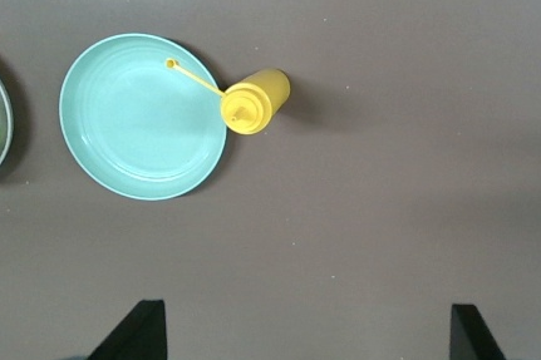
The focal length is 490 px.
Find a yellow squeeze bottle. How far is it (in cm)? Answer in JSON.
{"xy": [255, 100], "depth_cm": 42.8}
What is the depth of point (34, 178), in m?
0.61
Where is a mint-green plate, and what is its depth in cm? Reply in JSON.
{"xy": [141, 116], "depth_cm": 58.5}
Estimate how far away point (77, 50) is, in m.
0.57
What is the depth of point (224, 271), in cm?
63.4
